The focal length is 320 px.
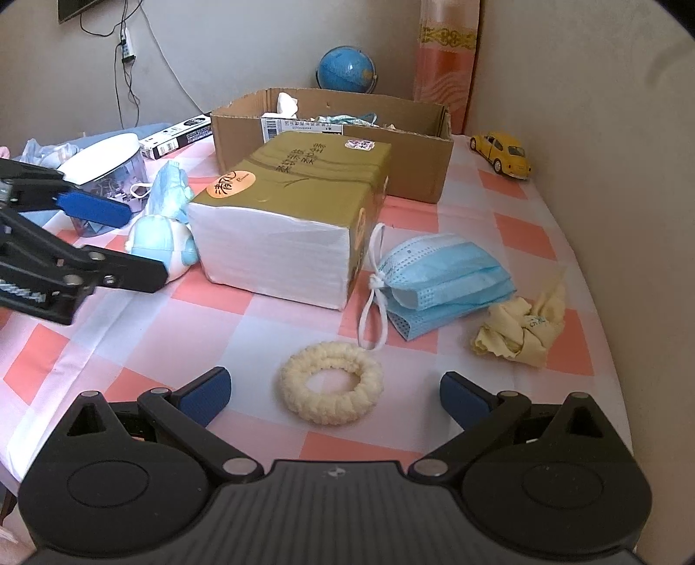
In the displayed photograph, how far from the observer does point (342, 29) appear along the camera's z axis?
91.2 centimetres

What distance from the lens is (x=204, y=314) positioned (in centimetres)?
18.3

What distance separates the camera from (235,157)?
28.9 centimetres

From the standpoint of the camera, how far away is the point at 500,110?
0.48 m

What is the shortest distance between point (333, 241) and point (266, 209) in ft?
0.12

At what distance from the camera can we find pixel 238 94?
45.52 inches

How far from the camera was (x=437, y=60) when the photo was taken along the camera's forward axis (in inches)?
24.87

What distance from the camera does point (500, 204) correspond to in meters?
0.29

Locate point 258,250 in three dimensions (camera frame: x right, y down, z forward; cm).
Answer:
(-4.2, -2.6, 16.9)

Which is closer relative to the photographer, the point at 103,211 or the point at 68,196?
the point at 68,196

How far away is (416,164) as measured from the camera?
252 mm

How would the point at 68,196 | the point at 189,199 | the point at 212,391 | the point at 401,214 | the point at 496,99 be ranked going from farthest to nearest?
the point at 496,99, the point at 401,214, the point at 189,199, the point at 68,196, the point at 212,391

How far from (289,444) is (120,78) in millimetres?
1862

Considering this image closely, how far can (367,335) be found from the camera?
0.17 metres

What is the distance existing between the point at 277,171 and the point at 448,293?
0.12m

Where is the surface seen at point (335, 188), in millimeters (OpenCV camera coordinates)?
(0, -59, 168)

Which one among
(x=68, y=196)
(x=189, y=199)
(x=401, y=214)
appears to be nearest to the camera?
(x=68, y=196)

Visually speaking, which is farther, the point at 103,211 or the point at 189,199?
the point at 189,199

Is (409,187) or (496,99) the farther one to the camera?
(496,99)

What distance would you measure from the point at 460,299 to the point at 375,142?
14.0 centimetres

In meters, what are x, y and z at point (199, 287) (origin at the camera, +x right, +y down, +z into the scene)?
(-0.089, -0.007, 0.199)

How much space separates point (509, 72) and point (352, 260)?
554mm

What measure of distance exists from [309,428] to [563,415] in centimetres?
10.6
